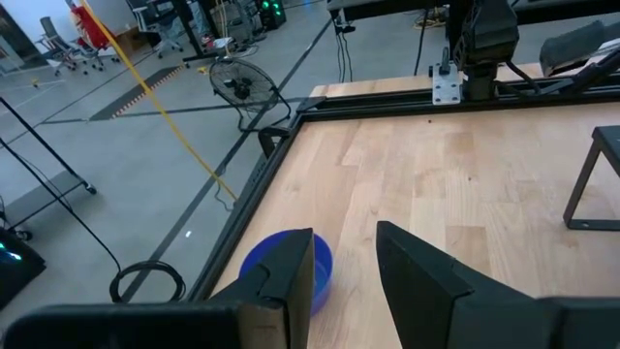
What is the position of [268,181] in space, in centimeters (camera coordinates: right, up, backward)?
(-8.2, -0.7, -59.1)

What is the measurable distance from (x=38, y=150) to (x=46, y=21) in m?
3.45

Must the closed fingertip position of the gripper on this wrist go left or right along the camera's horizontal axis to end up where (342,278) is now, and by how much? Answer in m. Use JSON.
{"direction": "right", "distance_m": 0.028}

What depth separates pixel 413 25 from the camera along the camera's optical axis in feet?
11.76

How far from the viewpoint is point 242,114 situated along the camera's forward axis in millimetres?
2988

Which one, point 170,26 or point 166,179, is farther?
point 170,26

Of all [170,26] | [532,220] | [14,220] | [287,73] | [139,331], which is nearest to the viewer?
[139,331]

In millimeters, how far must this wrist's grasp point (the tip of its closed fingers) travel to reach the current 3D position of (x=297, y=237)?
22

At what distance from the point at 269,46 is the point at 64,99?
11.426ft

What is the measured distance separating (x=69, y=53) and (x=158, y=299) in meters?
6.27

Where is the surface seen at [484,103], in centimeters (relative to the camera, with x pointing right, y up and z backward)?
(32.6, 14.1, -59.0)

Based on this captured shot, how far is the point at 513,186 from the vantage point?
1.462 feet

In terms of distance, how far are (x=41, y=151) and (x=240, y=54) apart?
273.7 cm

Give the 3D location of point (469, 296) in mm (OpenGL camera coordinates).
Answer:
(29, -22, -58)

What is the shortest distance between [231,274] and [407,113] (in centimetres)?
45.9

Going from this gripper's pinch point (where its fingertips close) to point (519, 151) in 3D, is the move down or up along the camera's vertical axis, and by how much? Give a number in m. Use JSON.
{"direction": "up", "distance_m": 0.061}

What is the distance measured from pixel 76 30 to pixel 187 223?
19.246 ft

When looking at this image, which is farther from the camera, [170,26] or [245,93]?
[170,26]

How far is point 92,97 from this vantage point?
4856 mm

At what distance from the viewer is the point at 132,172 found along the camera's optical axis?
8.913ft

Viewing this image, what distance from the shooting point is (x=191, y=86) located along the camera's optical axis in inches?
160.02

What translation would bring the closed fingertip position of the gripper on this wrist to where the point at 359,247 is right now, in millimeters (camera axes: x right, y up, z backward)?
(56, -78, -327)

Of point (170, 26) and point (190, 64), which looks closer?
point (190, 64)

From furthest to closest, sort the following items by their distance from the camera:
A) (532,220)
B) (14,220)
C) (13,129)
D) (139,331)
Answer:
(13,129) > (14,220) > (532,220) > (139,331)

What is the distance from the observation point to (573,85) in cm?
53.5

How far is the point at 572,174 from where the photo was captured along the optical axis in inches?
17.15

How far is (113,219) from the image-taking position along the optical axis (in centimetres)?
224.3
